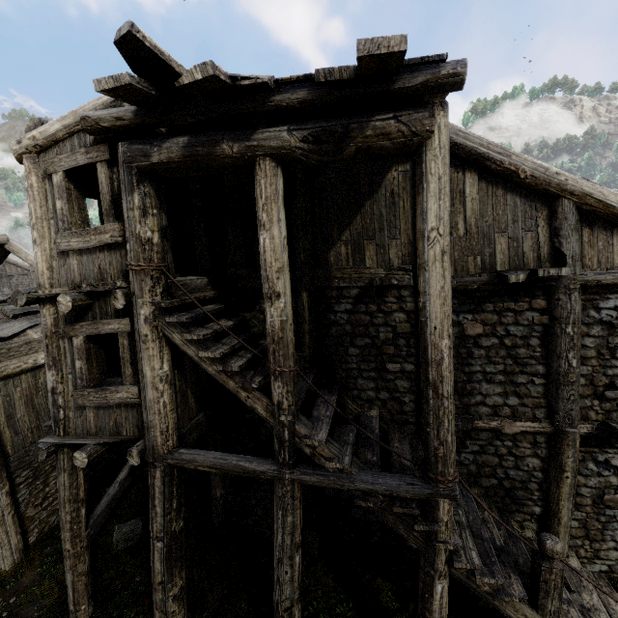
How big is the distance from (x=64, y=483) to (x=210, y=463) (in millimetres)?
3390

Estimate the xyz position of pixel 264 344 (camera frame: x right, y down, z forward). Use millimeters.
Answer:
(-876, 687, 6027)

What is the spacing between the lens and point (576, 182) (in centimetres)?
537

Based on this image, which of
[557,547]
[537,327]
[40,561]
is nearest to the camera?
[557,547]

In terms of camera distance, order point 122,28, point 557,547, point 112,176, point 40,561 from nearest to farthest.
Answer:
1. point 122,28
2. point 557,547
3. point 112,176
4. point 40,561

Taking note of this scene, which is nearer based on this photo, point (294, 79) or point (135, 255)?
point (294, 79)

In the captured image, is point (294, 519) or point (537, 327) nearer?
point (294, 519)

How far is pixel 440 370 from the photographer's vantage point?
4207 mm

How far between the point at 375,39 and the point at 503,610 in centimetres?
749

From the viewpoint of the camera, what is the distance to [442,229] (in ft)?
13.1

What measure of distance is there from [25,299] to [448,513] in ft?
25.1

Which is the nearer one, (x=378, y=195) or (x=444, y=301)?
(x=444, y=301)

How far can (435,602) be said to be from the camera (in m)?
4.66

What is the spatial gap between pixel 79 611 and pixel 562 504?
10106 mm

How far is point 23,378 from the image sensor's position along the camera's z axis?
8.63 metres

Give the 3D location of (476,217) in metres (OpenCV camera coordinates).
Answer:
(3.17, -1.73, 5.84)

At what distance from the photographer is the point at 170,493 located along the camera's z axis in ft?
18.0

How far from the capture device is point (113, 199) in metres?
5.15

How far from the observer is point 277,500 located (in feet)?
16.5

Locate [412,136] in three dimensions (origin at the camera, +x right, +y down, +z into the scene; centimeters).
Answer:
(130, -216, 388)

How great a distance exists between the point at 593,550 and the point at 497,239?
660 cm

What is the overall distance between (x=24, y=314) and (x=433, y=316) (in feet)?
38.6

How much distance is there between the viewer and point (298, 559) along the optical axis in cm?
515
